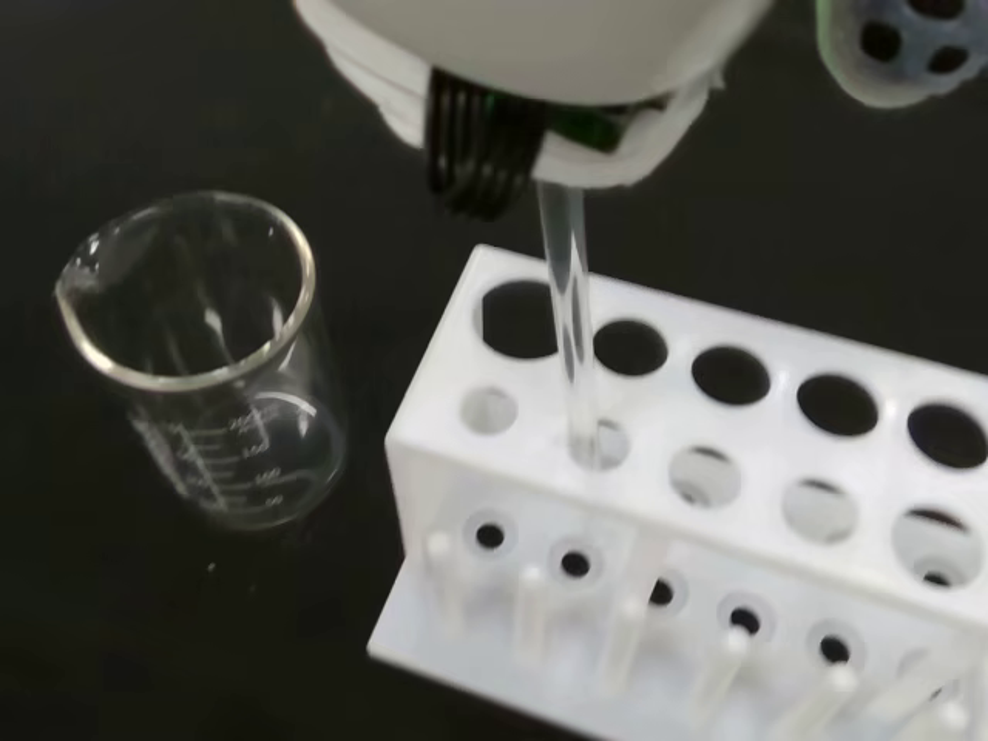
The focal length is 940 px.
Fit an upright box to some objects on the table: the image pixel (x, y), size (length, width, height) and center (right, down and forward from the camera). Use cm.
1. clear glass beaker: [201, 311]; [6.9, 6.6, 9.6]; [-8.5, 0.2, 30.6] cm

